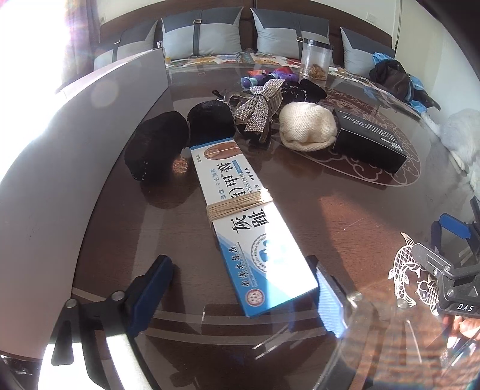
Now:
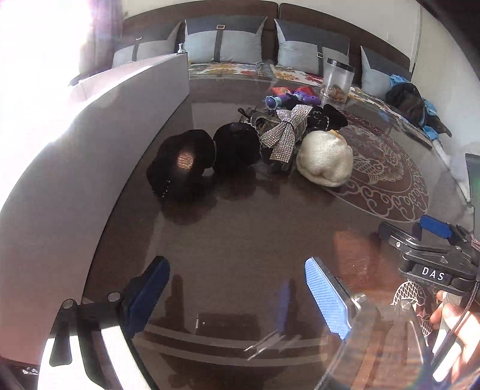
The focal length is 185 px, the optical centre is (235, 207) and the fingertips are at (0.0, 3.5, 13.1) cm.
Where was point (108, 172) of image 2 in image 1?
[90, 164]
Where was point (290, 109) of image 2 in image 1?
[263, 85]
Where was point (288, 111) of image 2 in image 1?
[261, 86]
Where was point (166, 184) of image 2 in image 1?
[144, 166]
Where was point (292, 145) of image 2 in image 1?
[266, 115]
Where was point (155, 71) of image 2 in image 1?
[131, 66]
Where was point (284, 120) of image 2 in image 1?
[256, 93]
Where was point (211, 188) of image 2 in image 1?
[192, 169]
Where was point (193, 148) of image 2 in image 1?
[167, 128]
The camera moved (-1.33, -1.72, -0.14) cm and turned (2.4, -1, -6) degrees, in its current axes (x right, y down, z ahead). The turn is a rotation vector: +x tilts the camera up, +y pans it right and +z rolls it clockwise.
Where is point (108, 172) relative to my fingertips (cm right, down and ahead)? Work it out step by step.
Same point in image 1: (90, 164)
Lens distortion: too large to triangulate
Estimated depth: about 14.3 cm
Right of the camera: about -12.0 cm
Down from the camera: about -3.4 cm
From the fingertips = (right, down, depth) - fingertips = (-12.0, -3.4, 14.3) - (0.0, 3.5, 13.1) = (-12.0, -6.9, 1.2) cm
Between the fingers? no
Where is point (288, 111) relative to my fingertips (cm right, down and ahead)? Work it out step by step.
Same point in image 1: (261, 86)
Lens distortion: significant, but it mostly cancels in the depth
Without the rotation = (261, 86) rotated by (-2.4, 1, 6) degrees = (275, 100)
Disparity in x = 275 - 288 = -13 px
Pixels from centre = 275 - 235 = 40 px
Depth = (focal length * move right - pixels from centre * move ahead) / disparity = (185 * (-1.33) - 40 * (-0.14)) / (-13) = (-246.05 - (-5.6)) / (-13) = -240.45 / (-13) = 18.5 cm
Right of the camera: about 6.1 cm
Down from the camera: about -11.0 cm
From the fingertips = (right, down, depth) - fingertips = (6.1, -11.0, 18.5) - (0.0, 3.5, 13.1) = (6.1, -14.5, 5.4) cm
Between the fingers? no
